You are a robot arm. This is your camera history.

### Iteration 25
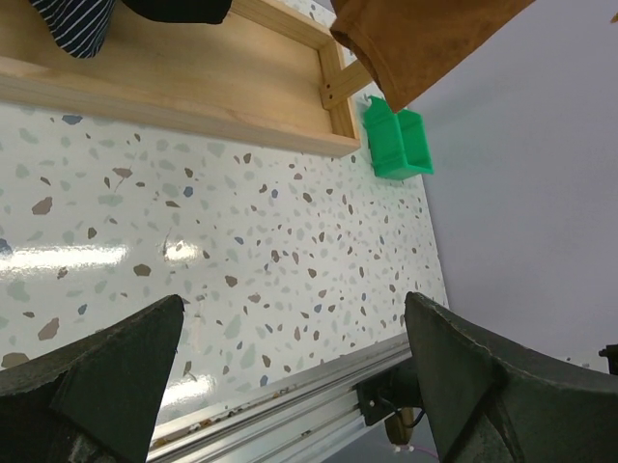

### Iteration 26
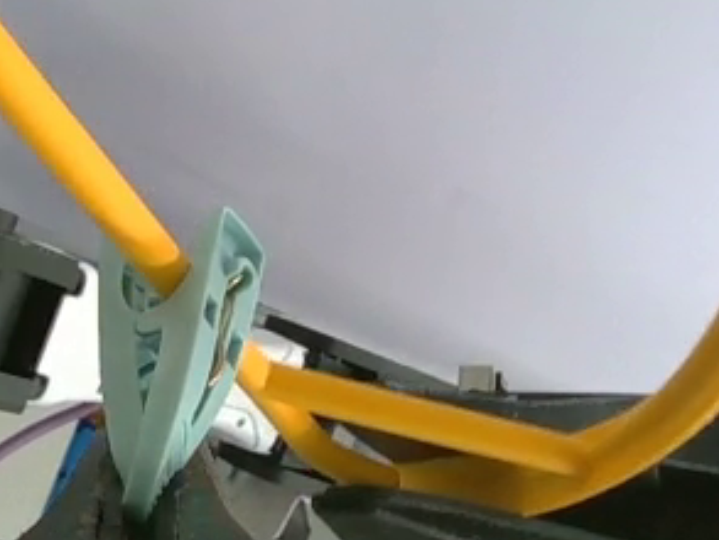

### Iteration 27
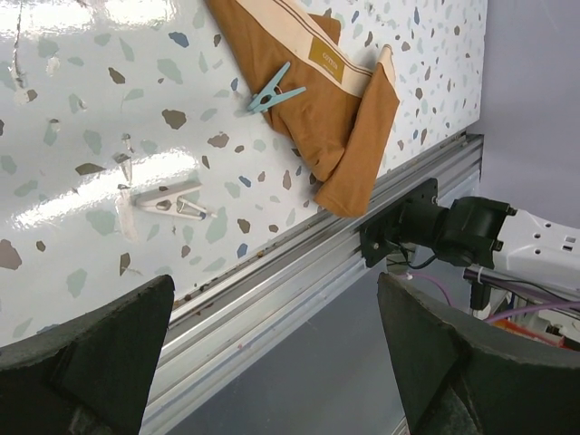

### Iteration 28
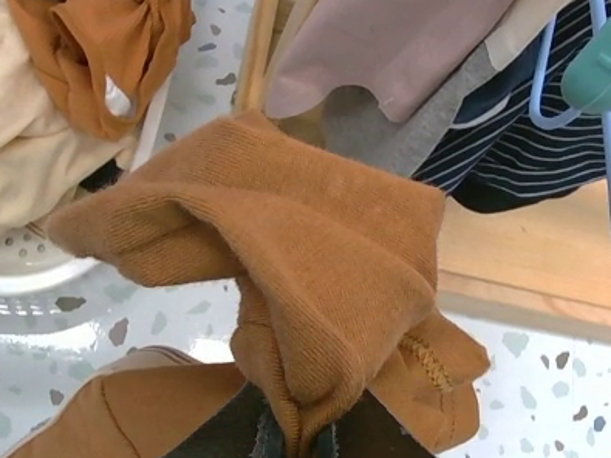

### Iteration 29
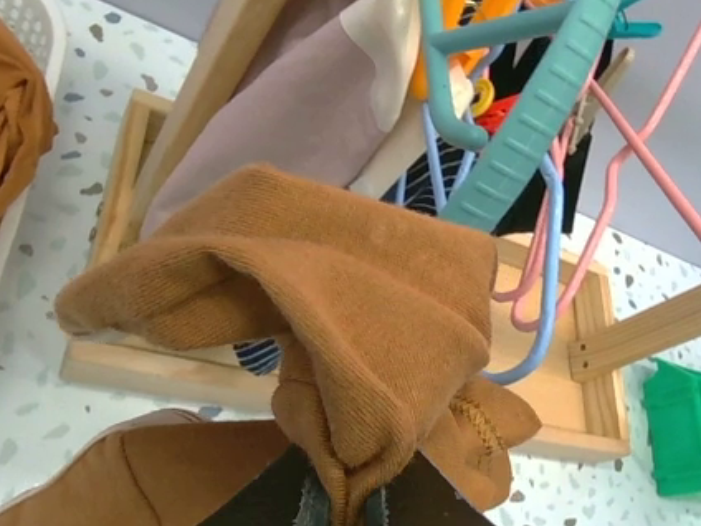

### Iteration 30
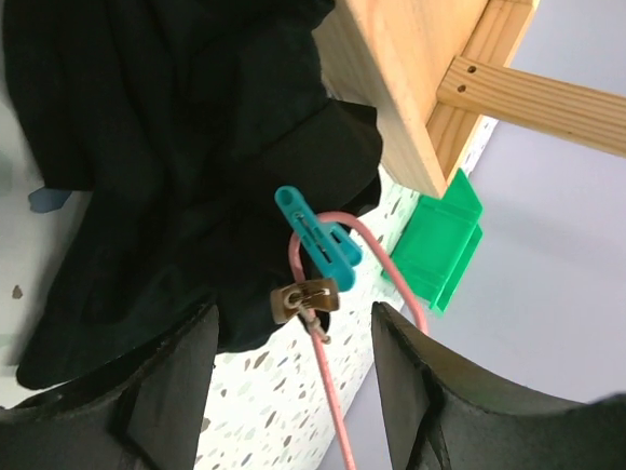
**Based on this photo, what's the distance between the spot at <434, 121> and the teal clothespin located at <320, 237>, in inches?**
12.9 in.

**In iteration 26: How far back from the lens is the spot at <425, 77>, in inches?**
24.6 in.

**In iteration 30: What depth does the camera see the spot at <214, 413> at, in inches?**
13.2 in.

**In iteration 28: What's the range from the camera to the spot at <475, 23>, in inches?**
8.3 in.

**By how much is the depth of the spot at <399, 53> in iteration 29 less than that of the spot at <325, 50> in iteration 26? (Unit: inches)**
15.7 in.

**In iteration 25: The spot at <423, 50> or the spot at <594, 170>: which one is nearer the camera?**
The spot at <423, 50>.

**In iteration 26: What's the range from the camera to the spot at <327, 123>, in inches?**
25.8 in.

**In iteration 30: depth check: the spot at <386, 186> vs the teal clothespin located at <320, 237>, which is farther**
The spot at <386, 186>.

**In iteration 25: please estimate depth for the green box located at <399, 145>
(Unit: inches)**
29.8 in.

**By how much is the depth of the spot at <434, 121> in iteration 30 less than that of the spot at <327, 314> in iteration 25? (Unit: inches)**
6.8 in.

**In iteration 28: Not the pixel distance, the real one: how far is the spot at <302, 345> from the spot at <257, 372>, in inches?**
0.5 in.

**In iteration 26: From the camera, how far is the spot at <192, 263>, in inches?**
5.1 in.

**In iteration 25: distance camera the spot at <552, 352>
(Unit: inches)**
30.2 in.

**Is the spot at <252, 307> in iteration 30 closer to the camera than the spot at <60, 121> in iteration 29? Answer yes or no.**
Yes.

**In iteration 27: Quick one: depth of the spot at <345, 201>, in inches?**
16.0 in.

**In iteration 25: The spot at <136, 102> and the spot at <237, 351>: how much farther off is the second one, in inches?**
2.9 in.

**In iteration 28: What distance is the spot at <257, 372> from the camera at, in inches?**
4.2 in.

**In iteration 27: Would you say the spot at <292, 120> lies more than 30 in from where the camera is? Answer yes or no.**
No.

